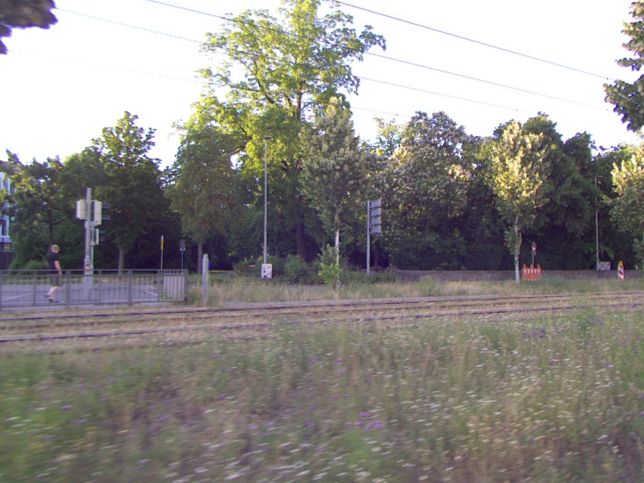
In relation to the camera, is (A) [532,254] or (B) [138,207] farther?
(A) [532,254]

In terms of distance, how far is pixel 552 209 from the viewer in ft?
147

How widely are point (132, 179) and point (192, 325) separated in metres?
26.0

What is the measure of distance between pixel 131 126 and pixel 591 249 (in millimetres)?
40818

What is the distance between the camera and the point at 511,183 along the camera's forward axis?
22.3 m

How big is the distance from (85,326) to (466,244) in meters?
33.2

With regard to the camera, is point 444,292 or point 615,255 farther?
point 615,255

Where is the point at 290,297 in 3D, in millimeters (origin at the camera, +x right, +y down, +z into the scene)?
(-985, 1714, 14993)

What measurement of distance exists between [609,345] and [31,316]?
1104 centimetres

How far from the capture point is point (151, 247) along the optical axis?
4121cm

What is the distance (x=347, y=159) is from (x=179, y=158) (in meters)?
15.1

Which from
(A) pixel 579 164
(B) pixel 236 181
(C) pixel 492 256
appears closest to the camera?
(B) pixel 236 181

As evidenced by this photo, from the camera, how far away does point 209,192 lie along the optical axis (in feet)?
89.6

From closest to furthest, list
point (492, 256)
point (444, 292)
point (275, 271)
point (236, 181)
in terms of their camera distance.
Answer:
point (444, 292)
point (275, 271)
point (236, 181)
point (492, 256)

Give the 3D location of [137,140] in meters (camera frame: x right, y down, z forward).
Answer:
(-13.69, -7.20, 35.40)

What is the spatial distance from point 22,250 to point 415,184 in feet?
102

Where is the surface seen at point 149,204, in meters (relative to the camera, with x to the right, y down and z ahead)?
(-12.89, -2.62, 35.71)

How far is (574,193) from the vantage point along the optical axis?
3705 cm

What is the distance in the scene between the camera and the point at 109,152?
33.4m

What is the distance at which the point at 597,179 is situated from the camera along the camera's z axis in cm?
4396

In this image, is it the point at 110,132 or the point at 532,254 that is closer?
the point at 110,132

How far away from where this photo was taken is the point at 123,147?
33.9 metres

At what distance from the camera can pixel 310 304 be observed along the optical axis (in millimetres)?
13402
